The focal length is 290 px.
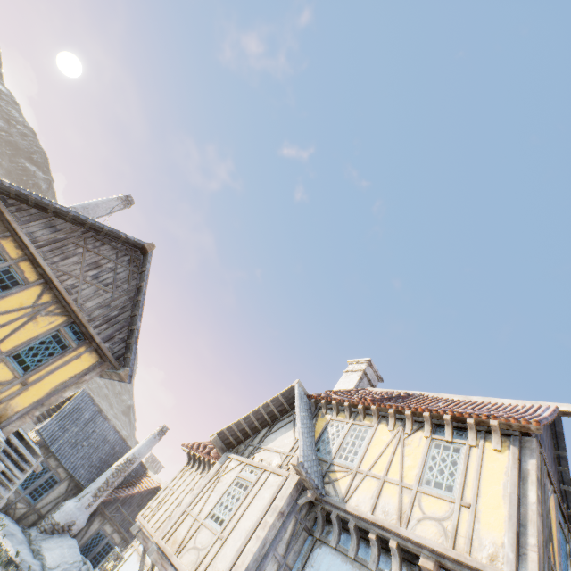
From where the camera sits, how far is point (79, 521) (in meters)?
15.5

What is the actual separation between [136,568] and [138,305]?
953 cm

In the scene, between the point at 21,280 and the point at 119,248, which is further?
the point at 119,248

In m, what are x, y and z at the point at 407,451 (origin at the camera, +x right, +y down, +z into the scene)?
(3.16, 4.32, 7.42)

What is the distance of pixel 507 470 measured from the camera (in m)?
6.00

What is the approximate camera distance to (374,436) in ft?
27.3

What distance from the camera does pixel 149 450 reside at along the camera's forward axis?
18688 mm

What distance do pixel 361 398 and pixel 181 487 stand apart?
8.89 meters

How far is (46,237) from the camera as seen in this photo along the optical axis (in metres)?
8.73

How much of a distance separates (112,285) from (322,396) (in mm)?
8315

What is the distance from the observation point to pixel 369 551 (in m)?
6.37

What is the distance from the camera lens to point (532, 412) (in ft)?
25.8

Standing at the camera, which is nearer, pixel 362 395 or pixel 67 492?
pixel 362 395

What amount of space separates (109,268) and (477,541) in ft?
38.8

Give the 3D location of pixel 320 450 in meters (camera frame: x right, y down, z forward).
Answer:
(1.09, 5.08, 8.80)

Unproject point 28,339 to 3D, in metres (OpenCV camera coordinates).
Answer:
(-7.41, 1.56, 8.24)

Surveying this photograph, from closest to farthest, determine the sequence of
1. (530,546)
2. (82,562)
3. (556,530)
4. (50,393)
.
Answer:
(530,546) < (556,530) < (50,393) < (82,562)

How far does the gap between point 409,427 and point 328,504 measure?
292 cm

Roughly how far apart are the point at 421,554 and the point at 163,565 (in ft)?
17.8

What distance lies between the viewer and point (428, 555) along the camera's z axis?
5.46 metres

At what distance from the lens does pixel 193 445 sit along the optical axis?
46.3 feet

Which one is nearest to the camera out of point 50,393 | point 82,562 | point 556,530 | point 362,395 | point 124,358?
point 556,530

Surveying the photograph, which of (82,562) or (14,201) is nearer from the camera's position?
(14,201)
